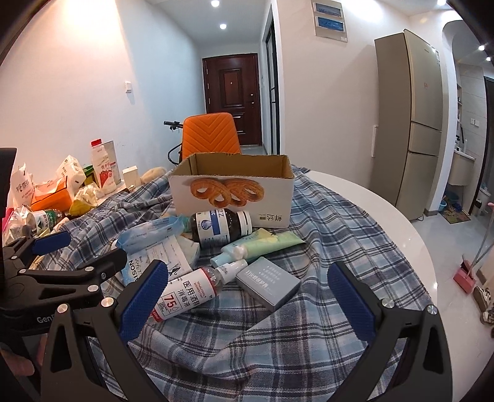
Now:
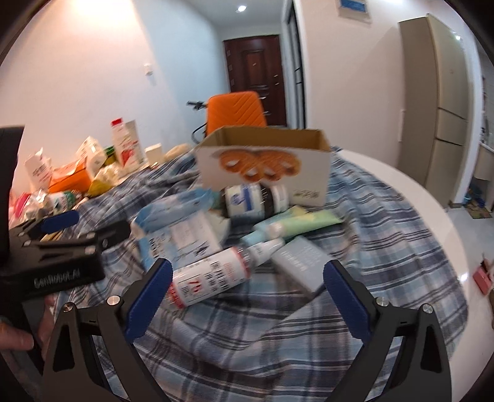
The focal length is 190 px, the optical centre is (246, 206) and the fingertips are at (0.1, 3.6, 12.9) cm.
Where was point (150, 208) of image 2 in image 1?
[129, 233]
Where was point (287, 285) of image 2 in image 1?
[252, 300]
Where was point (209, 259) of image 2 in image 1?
[181, 278]
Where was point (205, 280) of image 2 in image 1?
[179, 297]
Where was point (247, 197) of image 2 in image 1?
[215, 222]
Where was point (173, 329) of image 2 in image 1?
[153, 339]
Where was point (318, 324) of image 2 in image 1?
[279, 333]
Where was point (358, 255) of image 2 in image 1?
[318, 271]
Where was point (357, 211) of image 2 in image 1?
[318, 231]
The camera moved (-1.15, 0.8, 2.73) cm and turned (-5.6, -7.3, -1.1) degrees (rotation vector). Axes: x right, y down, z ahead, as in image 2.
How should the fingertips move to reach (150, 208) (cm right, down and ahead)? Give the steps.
In image 1: (129, 233)
Lens distortion: too large to triangulate
Depth ≈ 19.1 cm
Right of the camera ≈ -10.5 cm
Down from the camera ≈ 0.3 cm
From the fingertips = (right, down, depth) − fingertips = (-10.5, 0.3, 19.1) − (0.1, 3.6, 12.9) = (-10.6, -3.3, 6.2) cm
If I closed now, would that point be between the fingertips? no
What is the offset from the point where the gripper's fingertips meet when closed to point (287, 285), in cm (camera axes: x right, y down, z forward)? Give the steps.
In image 1: (252, 300)
Lens distortion: too large to triangulate
Depth ≈ 18.2 cm
Right of the camera ≈ 4.3 cm
Down from the camera ≈ 8.2 cm
From the fingertips = (right, down, depth) − fingertips = (4.3, 8.2, 18.2) − (0.1, 3.6, 12.9) = (4.2, 4.6, 5.3) cm
If I closed now, would that point be between the fingertips? no
